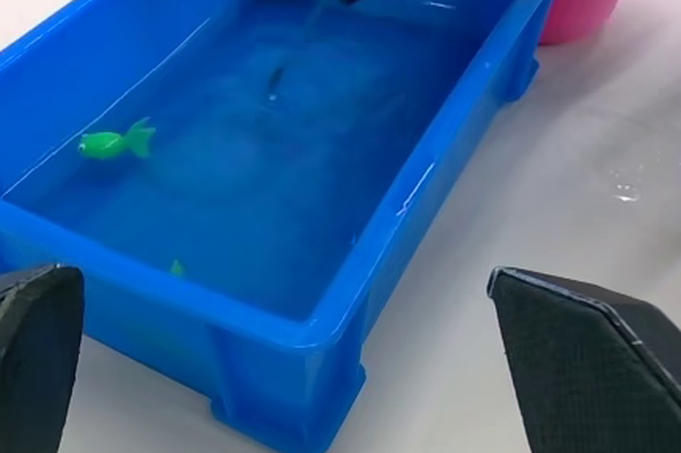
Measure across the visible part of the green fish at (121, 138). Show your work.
Physical size: about 3.5 cm
Edges: (78, 141), (149, 137)
Size in the image = sqrt((149 - 78)^2 + (141 - 137)^2) = 71 px
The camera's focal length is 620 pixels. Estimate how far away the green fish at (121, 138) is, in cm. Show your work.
Depth = focal length * physical size / size in the image = 620 * 3.5 / 71 = 30.6 cm
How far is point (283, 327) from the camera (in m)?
0.162
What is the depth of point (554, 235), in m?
0.266
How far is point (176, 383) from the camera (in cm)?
23.6
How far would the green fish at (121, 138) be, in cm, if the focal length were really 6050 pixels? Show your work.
Depth = focal length * physical size / size in the image = 6050 * 3.5 / 71 = 298.2 cm
